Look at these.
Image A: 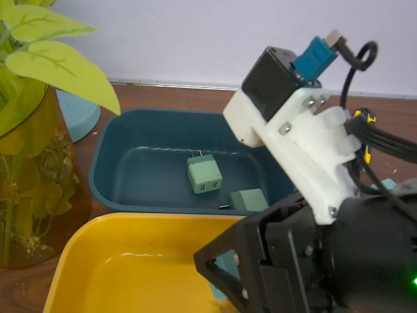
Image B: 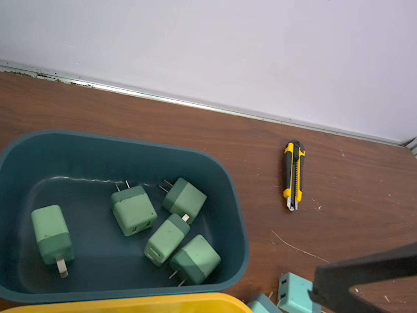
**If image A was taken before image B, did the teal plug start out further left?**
No

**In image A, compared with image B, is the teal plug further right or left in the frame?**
Right

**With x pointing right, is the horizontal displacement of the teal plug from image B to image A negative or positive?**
Positive

